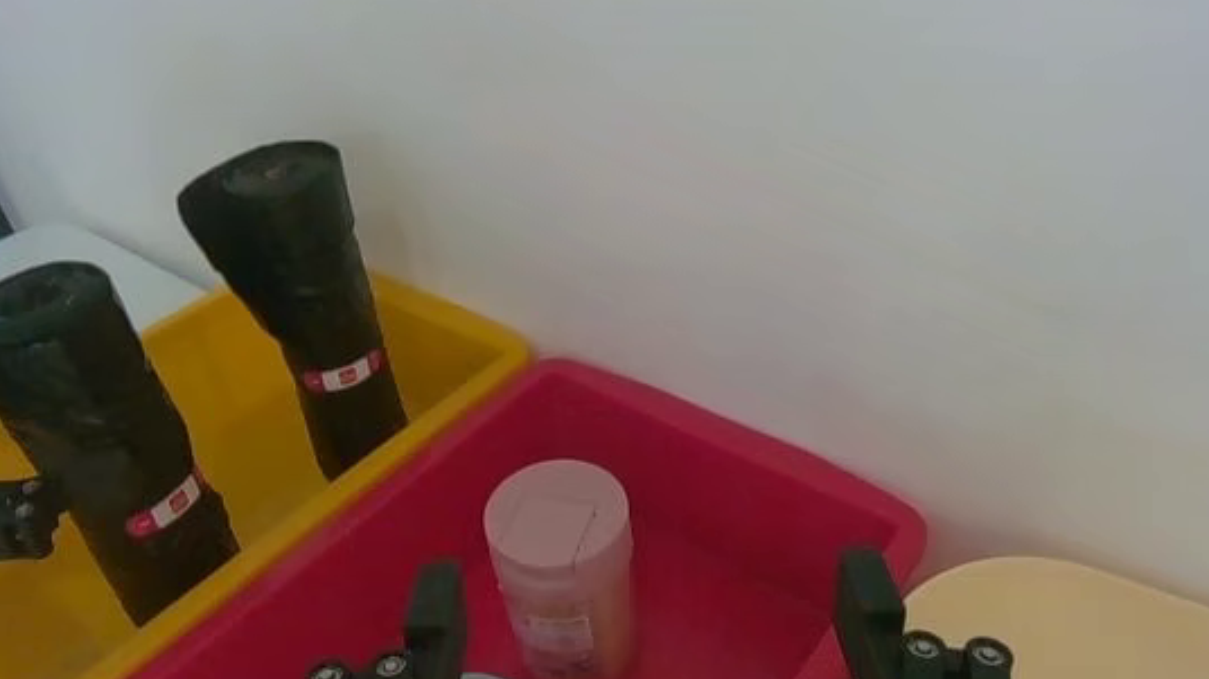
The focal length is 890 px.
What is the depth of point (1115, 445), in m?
0.26
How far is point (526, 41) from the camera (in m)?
0.32
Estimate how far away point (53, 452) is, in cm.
28.7
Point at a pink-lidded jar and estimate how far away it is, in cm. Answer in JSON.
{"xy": [558, 517], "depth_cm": 29.8}
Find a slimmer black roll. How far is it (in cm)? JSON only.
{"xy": [267, 215], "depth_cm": 32.7}
